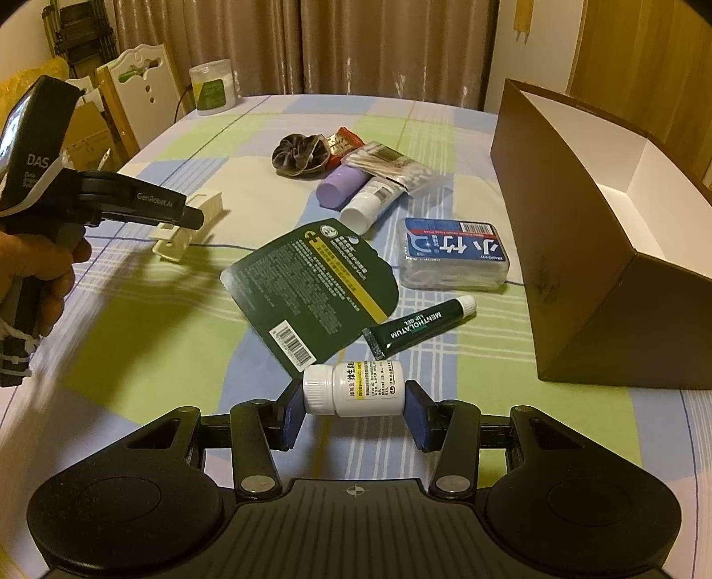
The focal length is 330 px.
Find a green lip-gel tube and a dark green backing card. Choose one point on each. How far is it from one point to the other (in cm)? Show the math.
Green lip-gel tube: at (421, 327), depth ≈ 21.5 cm
Dark green backing card: at (311, 284), depth ≈ 22.4 cm
Difference across the image ≈ 7.8 cm
Depth difference = 22.4 - 21.5 = 0.9 cm
Distance = sqrt(difference across the image^2 + depth difference^2) = sqrt(7.8^2 + 0.9^2) = 7.9 cm
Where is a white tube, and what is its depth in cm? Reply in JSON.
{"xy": [372, 202], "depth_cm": 28.0}
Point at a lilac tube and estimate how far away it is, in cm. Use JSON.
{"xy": [341, 187], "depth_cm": 29.4}
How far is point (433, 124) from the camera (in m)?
0.460
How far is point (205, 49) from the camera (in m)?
1.090
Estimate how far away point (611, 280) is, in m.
0.125
